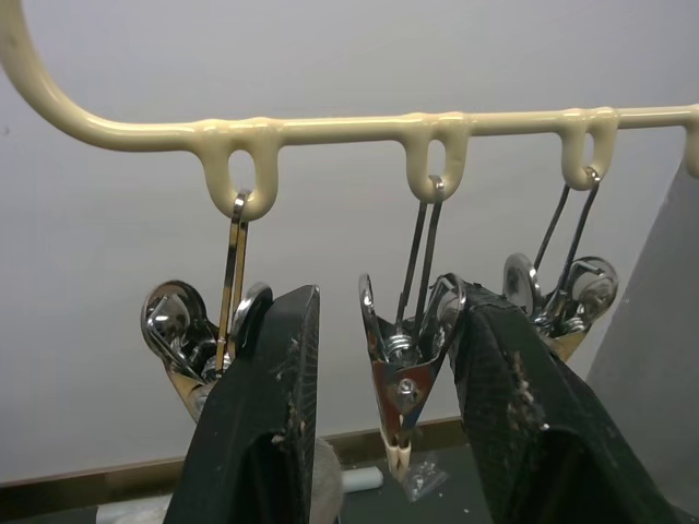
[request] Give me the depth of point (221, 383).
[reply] About 6.7 cm
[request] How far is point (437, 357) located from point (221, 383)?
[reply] About 4.3 cm
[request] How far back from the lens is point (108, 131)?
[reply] About 10.0 cm
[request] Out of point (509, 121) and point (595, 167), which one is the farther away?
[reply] Point (595, 167)
